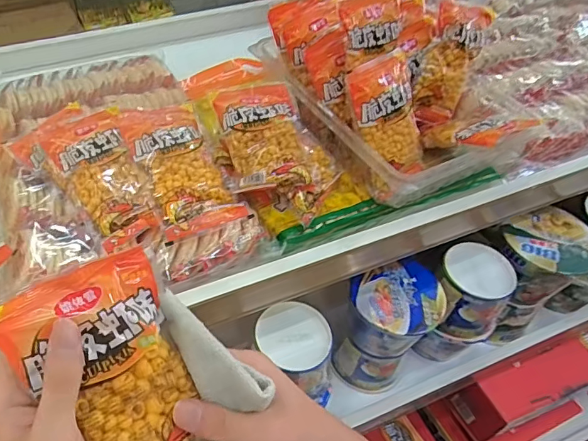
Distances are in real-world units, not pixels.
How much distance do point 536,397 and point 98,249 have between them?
79.0 cm

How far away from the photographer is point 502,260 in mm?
776

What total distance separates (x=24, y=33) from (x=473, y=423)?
2253 millimetres

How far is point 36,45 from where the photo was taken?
0.935 m

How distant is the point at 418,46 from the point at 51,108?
543 millimetres

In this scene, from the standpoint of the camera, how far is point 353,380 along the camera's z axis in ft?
2.618

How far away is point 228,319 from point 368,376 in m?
0.259

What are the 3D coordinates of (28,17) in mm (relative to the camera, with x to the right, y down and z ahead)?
(-1251, -961, 2032)

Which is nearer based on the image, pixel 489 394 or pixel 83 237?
pixel 83 237

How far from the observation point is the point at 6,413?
239 millimetres

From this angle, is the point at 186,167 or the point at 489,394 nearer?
the point at 186,167

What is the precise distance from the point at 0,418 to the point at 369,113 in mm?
498

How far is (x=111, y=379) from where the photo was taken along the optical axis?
0.266 metres

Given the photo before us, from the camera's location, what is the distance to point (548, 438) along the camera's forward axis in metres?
1.296

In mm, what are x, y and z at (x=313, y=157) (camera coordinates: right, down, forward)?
(23, -81, 609)

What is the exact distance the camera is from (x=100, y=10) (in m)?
2.344

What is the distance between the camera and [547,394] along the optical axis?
34.32 inches

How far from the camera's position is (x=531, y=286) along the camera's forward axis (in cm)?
79.2

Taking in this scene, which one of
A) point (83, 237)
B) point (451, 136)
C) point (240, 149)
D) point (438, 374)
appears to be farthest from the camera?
point (438, 374)

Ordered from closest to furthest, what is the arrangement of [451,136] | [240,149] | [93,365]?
1. [93,365]
2. [240,149]
3. [451,136]

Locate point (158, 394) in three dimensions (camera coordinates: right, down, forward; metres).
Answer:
(-0.087, 0.112, 0.285)

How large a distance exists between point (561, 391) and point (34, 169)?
3.101ft

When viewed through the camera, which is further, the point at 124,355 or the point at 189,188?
the point at 189,188
